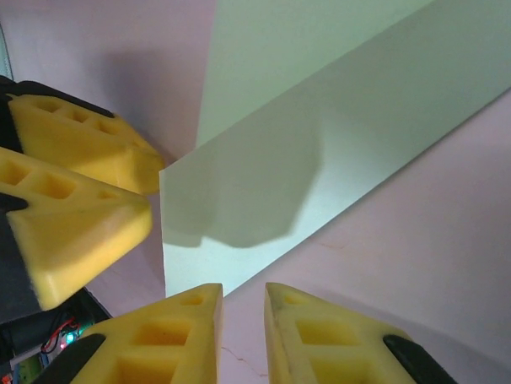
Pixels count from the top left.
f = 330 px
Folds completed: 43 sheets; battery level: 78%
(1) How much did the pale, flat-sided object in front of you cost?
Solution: I can't tell its price from a photo.
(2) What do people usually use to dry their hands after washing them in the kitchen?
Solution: A towel
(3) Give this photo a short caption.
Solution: Yellow gripper fingers surround a pale, angular object on a pinkish surface.
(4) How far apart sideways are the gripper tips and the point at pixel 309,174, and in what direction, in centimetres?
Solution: 2 to the right
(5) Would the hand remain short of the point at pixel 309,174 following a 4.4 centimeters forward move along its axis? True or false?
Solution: False.
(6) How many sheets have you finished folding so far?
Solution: 43 sheets
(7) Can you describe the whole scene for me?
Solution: I see a pale, angular object with straight edges lying on a light pinkish surface, with a shadow falling across it. Yellow gripper fingers with black parts are at the bottom, and another pair reaches in from the left. Some wires and a small glowing light are visible in the lower left corner.
